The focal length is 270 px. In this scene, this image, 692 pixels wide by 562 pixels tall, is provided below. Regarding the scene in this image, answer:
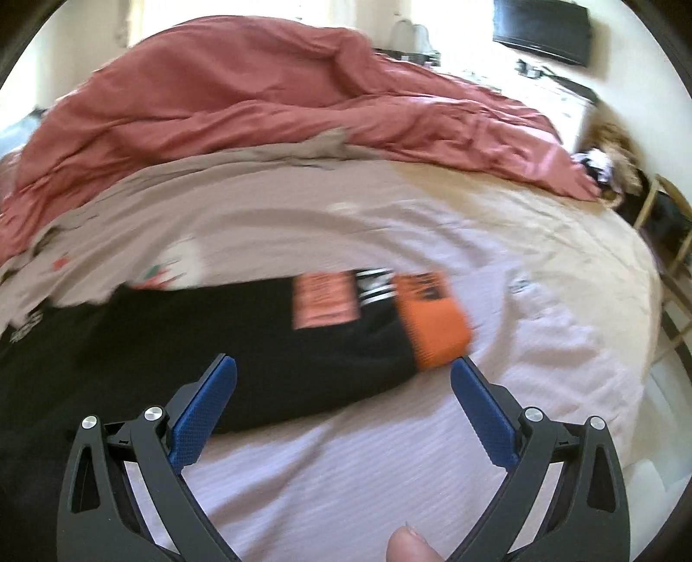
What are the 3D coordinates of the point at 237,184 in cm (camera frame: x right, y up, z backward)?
(-16.2, 15.3, -36.1)

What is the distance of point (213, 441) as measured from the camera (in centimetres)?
12.4

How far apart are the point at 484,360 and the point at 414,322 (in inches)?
2.24

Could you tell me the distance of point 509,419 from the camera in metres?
0.061

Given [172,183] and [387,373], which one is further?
[172,183]

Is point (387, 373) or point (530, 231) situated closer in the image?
point (387, 373)

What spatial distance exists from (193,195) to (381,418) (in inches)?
15.60

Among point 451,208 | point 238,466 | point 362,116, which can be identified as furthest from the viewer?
point 362,116

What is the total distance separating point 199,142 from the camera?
0.393 metres

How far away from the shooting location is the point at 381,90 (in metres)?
0.537

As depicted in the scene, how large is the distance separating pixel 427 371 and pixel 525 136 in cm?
60.6

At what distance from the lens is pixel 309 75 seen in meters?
0.502

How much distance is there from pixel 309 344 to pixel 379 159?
0.384m

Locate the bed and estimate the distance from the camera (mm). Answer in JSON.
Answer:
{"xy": [433, 454], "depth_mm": 124}

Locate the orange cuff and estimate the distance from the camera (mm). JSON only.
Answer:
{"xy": [433, 329], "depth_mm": 168}

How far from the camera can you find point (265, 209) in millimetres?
286

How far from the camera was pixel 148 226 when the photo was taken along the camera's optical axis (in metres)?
0.296

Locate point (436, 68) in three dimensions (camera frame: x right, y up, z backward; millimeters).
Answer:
(779, 1826, -1581)

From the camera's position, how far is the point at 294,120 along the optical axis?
413mm
